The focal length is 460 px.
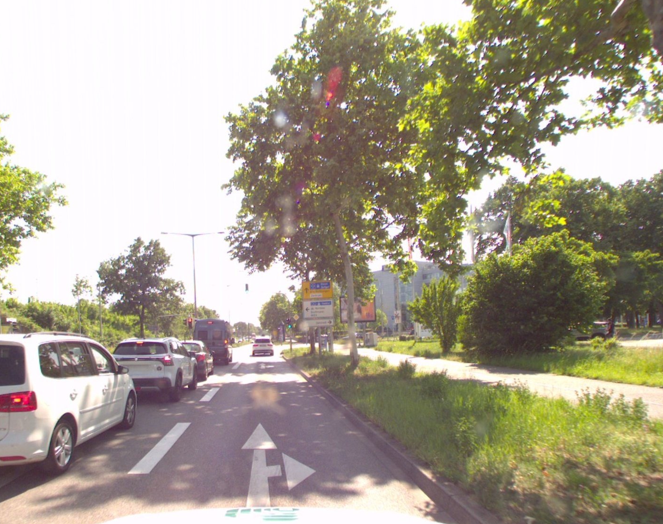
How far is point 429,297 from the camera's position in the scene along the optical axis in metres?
29.5

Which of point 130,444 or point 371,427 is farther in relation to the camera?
point 371,427

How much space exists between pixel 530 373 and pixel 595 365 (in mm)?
1979

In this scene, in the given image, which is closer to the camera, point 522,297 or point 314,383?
point 314,383

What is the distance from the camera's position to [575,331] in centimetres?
2060

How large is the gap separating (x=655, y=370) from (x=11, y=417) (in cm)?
1561

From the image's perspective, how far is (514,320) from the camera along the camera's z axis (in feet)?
68.9

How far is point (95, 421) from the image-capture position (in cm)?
561

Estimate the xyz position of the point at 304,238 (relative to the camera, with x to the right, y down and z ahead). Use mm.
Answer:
(-1823, -1352, 28800)

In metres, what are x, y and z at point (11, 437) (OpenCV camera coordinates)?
(-3.20, 1.70, 3.95)

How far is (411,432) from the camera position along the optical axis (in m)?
5.80

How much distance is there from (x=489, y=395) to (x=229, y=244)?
26.1 m

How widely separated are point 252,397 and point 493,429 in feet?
22.9

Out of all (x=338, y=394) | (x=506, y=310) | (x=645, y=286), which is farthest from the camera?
(x=645, y=286)

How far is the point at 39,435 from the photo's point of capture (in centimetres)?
420

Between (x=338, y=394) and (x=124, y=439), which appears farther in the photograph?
(x=338, y=394)

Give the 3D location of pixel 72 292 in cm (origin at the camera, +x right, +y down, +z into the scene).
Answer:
(-3953, 422, 6475)

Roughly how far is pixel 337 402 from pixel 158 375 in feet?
13.7

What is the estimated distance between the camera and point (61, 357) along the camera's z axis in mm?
4918

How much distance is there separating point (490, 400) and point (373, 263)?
80.1 ft

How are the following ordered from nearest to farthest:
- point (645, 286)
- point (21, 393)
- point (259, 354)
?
point (21, 393) → point (259, 354) → point (645, 286)

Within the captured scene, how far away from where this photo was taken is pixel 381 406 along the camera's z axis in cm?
793

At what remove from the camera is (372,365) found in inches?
783
